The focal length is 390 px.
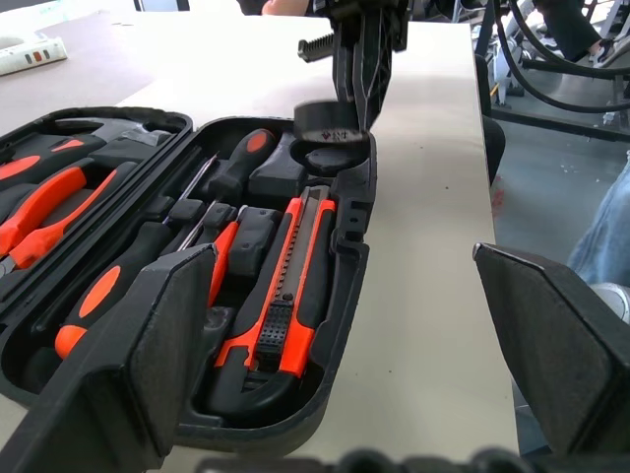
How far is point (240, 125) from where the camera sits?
0.317m

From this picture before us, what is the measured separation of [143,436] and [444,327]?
157mm

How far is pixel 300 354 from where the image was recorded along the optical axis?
6.24 inches

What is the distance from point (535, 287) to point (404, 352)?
11.5 cm

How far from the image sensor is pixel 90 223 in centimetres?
21.4

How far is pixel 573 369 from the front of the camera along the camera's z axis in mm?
66

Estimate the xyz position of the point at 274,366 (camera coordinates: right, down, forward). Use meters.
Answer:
(-0.016, 0.053, 0.160)

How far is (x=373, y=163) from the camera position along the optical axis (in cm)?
26.1

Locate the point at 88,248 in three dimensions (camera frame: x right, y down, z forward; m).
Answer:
(-0.114, 0.006, 0.198)

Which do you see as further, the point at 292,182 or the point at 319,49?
the point at 319,49

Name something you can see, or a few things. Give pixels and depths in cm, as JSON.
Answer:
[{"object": "orange-and-black utility knife", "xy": [290, 297], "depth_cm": 18.3}]

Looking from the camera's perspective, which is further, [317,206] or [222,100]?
[222,100]

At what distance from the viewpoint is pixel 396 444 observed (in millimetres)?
149

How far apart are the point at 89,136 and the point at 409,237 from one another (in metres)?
0.255

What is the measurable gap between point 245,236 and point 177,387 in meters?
0.140

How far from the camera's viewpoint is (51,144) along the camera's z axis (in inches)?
11.73

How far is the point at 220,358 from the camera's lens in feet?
0.536

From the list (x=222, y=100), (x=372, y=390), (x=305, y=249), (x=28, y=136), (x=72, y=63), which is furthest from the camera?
(x=72, y=63)
